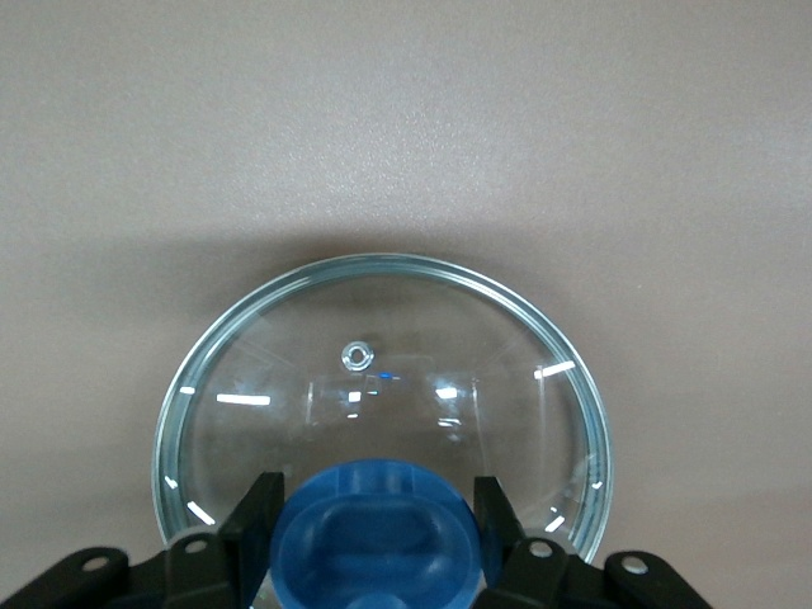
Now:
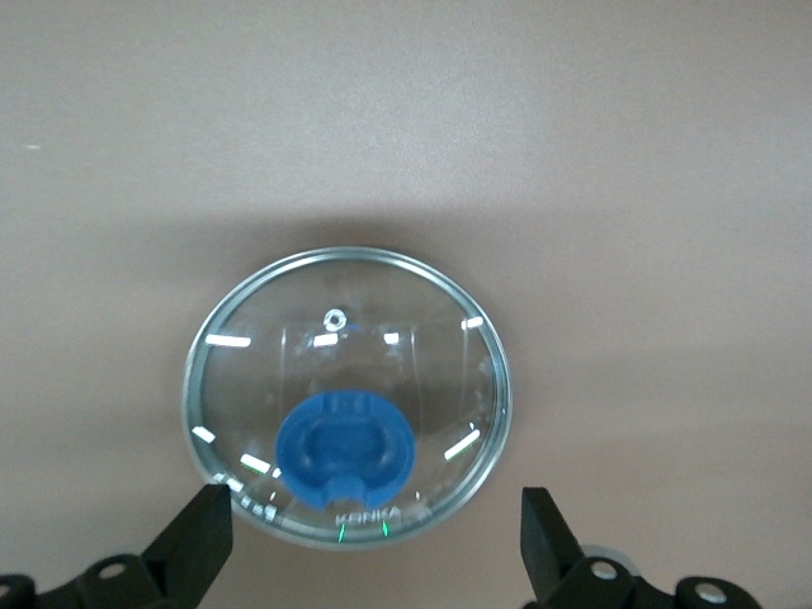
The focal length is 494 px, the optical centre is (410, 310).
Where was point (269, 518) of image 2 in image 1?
out of view
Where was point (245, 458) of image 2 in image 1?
hidden
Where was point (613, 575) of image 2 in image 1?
on the gripper
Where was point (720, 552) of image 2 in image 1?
out of view
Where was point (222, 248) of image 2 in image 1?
[204, 258]
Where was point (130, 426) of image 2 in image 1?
[81, 505]
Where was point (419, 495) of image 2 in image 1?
hidden
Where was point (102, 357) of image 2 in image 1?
[42, 410]
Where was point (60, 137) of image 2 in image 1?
out of view
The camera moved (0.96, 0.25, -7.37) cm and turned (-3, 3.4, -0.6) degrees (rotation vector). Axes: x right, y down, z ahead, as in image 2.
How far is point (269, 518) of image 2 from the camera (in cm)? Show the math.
Same point in image 1: out of view, so can't triangulate
Estimated depth ≈ 27.3 cm
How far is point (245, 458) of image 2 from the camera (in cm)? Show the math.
Same point in image 1: hidden, so can't triangulate
Estimated depth ≈ 26.6 cm
